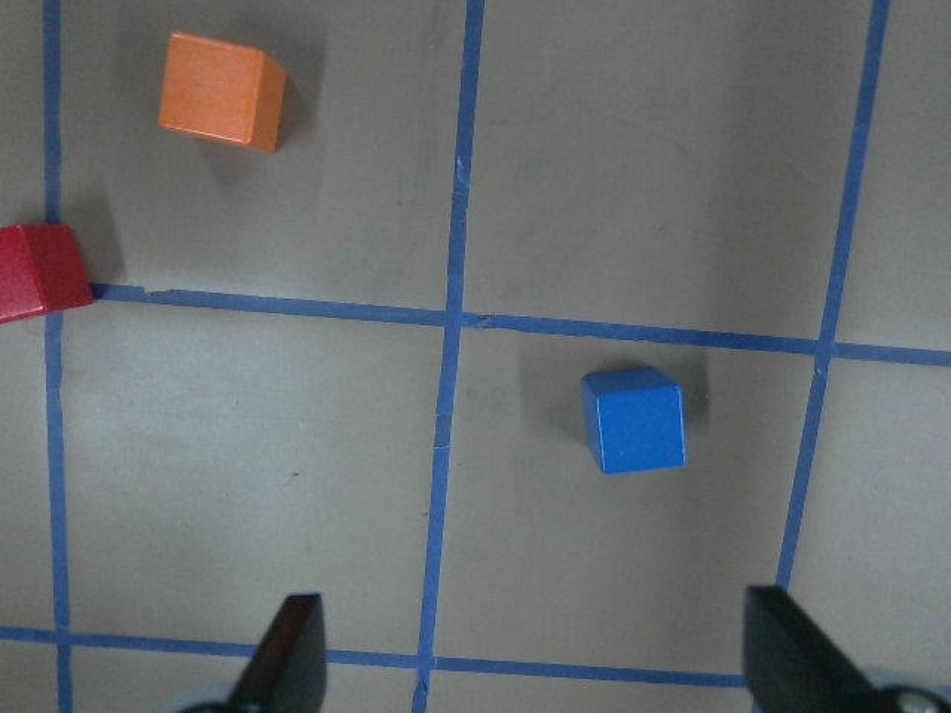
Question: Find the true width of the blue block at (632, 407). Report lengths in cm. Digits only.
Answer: 5

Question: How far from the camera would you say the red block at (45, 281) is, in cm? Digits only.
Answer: 37

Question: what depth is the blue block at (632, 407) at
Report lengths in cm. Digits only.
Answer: 39

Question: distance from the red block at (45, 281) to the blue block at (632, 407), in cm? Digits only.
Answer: 33

